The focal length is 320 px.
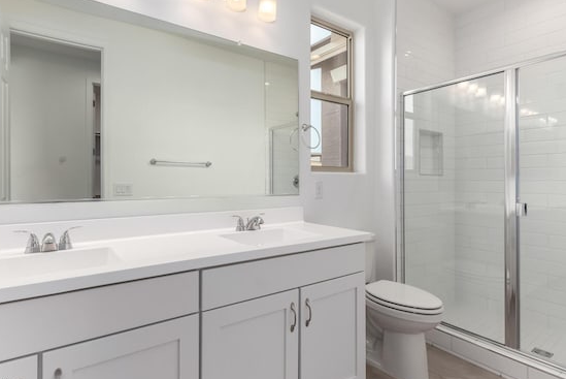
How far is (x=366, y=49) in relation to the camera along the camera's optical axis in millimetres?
2424

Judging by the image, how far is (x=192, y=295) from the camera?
3.32 feet

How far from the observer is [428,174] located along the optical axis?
2.52 m

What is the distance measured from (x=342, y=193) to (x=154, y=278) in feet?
5.12

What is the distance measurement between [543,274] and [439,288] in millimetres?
639

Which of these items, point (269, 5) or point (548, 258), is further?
point (548, 258)

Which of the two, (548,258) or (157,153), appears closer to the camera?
(157,153)

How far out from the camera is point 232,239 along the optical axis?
1.53 m

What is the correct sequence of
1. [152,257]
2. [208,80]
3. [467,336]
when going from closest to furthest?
[152,257] < [208,80] < [467,336]

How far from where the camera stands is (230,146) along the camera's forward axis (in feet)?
5.60

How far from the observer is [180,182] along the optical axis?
5.03ft

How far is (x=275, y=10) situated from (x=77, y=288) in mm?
1697

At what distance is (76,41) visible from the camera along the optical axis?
1263 mm

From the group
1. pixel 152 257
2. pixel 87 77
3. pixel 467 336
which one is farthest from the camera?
pixel 467 336

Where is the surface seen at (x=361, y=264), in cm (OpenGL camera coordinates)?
(37, -36, -156)

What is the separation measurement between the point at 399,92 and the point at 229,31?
1.38 m

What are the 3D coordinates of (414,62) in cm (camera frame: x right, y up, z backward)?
(103, 100, -256)

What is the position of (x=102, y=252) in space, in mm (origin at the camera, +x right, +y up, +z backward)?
(-673, -234, -1156)

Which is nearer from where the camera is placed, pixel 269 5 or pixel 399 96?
pixel 269 5

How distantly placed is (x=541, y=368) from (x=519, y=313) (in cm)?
37

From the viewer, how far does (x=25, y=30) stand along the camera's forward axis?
1.16 meters

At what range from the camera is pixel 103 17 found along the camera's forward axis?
132 centimetres

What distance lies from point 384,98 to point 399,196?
2.46 ft
